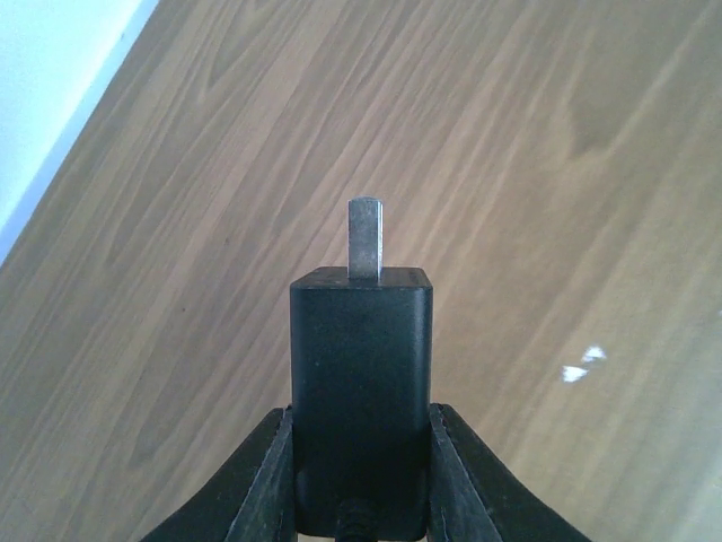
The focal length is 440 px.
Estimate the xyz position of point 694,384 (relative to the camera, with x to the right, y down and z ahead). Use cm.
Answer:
(11.1, 3.6, 14.4)

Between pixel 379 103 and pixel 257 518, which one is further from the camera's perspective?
pixel 379 103

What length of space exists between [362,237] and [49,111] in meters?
0.231

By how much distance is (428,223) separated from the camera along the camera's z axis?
17.6 cm

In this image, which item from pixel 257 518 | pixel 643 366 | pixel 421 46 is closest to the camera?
pixel 257 518

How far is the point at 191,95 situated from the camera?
0.217m

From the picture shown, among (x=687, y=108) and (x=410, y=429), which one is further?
(x=687, y=108)

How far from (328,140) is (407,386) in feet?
0.465

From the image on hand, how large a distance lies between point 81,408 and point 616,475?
0.718 feet

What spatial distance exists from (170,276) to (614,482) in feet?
0.629

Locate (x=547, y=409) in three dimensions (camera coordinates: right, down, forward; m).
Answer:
(0.066, 0.047, 0.154)

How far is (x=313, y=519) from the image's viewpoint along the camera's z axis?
0.081m

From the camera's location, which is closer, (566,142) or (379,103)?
(566,142)

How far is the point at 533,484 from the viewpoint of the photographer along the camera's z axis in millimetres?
151

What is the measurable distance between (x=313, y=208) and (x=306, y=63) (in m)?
0.071

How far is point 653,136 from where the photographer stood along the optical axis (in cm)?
16.2

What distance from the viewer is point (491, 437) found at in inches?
6.16

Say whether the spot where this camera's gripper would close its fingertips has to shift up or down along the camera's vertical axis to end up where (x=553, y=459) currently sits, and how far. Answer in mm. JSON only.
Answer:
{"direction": "down", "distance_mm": 29}

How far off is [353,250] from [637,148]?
13.6 cm

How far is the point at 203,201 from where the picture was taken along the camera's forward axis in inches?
8.03

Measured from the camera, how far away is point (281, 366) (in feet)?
0.592

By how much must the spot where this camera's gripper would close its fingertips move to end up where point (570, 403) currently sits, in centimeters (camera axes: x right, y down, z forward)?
(7.2, 1.0, 5.7)

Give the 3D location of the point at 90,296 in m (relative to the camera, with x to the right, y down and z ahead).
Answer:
(-0.128, 0.010, 0.210)

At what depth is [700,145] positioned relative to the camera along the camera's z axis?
0.516 ft

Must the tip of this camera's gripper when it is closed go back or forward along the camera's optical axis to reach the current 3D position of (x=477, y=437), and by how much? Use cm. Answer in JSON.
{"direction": "back", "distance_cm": 2.0}

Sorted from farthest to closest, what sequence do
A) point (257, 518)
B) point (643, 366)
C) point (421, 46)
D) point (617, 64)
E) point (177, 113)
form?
point (177, 113), point (421, 46), point (617, 64), point (643, 366), point (257, 518)

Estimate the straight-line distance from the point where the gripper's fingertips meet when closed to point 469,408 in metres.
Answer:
0.077
